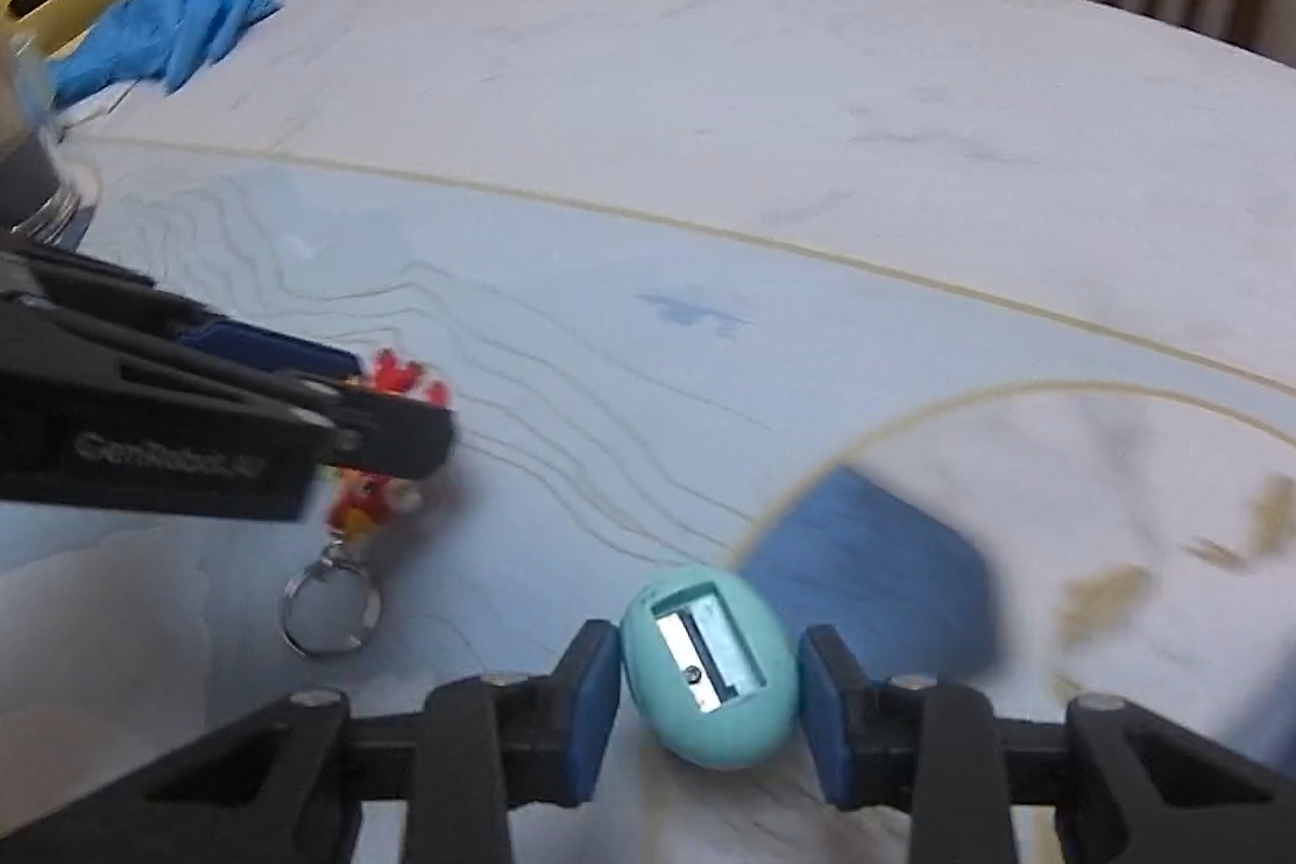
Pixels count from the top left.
To be horizontally centred in the photo, the keychain would need to move right.
Seen from the camera, the offset of the keychain at pixel (367, 501) from the small turquoise egg-shaped pencil sharpener at pixel (709, 664) is 8.9 centimetres left, 2.0 centimetres up and 7.9 centimetres forward.
